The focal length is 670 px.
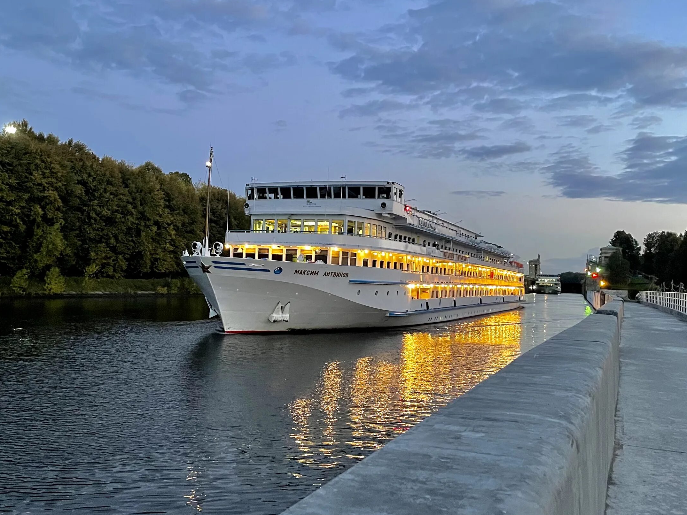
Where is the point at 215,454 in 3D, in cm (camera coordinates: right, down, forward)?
(-228, 351, 1172)

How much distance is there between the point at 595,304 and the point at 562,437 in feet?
247

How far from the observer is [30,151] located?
6871 cm

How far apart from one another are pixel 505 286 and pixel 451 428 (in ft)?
259

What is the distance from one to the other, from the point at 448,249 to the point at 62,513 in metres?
50.7

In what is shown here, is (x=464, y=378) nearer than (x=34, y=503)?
No

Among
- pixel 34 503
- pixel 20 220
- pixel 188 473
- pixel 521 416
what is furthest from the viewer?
pixel 20 220

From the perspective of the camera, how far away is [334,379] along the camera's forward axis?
21199mm

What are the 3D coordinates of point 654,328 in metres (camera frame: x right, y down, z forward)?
(12.56, 2.89, 27.89)

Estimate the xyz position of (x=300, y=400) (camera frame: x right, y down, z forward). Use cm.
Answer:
(-111, 370, 1716)

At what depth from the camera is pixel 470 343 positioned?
3515 cm

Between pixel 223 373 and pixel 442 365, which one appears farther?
pixel 442 365

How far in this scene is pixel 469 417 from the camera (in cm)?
407

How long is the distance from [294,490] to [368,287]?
28.4 meters

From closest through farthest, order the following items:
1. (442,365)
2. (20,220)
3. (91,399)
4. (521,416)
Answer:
(521,416) → (91,399) → (442,365) → (20,220)

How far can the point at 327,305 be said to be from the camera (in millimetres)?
35793

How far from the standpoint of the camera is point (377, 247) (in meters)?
38.9

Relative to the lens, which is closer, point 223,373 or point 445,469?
point 445,469

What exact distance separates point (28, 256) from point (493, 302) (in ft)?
161

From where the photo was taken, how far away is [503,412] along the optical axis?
4.17 metres

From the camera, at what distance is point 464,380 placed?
71.3ft

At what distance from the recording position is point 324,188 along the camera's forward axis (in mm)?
42214

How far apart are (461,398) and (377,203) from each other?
37230 mm
